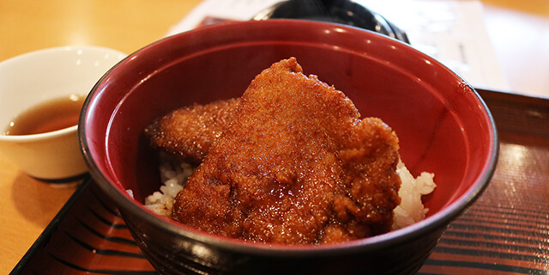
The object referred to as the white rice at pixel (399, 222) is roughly 13 centimetres long.
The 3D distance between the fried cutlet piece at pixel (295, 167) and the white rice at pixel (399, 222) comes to 5 centimetres.
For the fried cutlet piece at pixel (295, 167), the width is 8 centimetres.
